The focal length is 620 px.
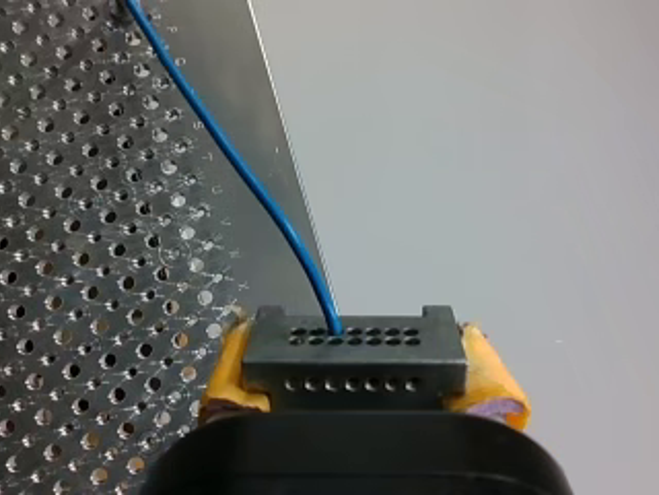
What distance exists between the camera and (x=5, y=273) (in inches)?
13.82

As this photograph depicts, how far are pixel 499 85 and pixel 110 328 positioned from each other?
0.33 m

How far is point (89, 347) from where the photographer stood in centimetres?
35.3

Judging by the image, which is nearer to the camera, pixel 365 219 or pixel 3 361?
pixel 3 361

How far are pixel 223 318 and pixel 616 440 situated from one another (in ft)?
0.93

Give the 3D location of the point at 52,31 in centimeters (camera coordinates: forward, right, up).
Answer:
(37.0, -16.1, 12.5)

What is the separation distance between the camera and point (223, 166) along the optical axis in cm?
37.3

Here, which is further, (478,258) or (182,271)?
(478,258)

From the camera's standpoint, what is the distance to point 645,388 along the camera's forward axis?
43.8 centimetres

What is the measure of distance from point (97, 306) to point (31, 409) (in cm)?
6.5

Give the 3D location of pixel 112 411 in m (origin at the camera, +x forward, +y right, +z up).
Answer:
(0.347, -0.121, -0.091)

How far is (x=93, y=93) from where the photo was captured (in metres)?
0.37

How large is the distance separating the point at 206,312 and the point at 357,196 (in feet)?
0.40

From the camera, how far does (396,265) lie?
402 millimetres

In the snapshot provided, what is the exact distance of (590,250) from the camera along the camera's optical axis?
44.8 centimetres

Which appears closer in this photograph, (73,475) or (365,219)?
(73,475)

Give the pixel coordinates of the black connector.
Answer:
(355, 357)

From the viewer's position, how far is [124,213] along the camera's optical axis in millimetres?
362
